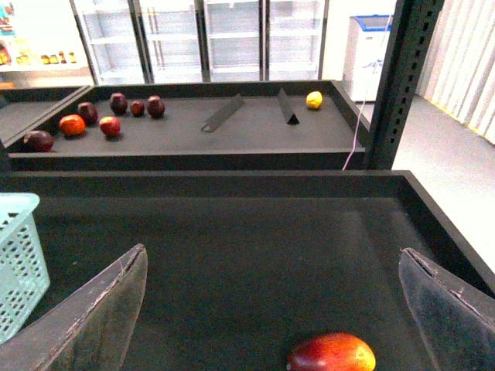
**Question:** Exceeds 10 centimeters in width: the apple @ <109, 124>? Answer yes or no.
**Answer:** No

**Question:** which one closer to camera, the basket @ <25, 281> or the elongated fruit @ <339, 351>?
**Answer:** The elongated fruit

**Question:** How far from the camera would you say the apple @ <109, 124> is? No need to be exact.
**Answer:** 43 inches

